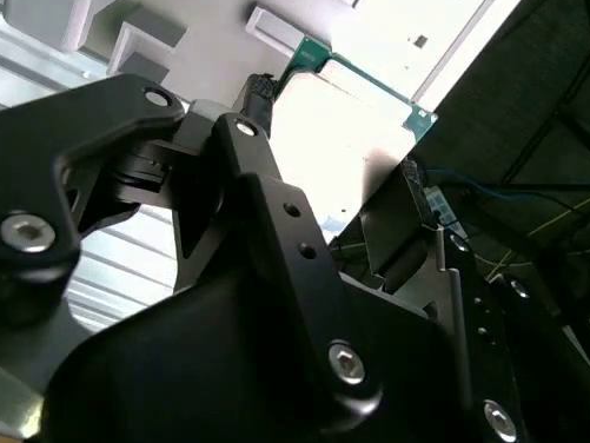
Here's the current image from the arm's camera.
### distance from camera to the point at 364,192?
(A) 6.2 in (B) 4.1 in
A

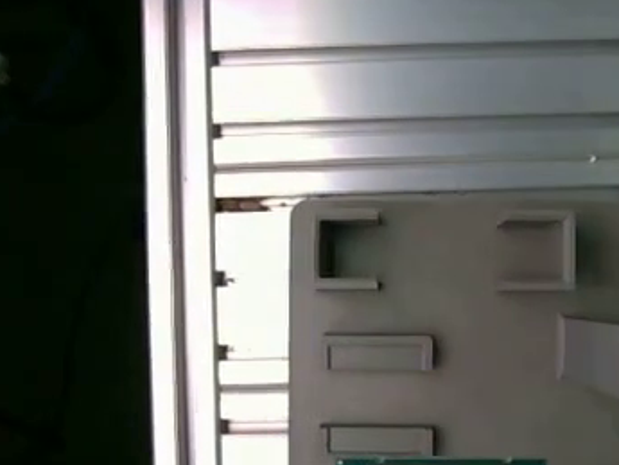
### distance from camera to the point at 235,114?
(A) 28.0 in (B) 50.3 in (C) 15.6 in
C

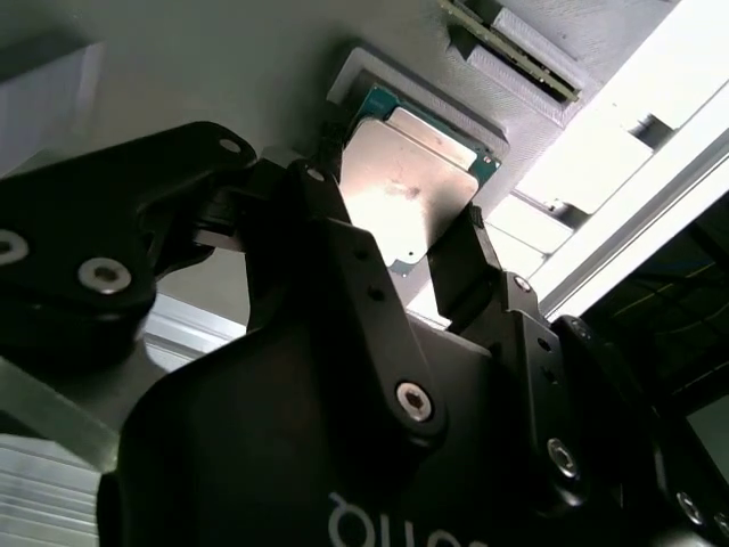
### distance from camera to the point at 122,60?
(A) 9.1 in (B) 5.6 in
B

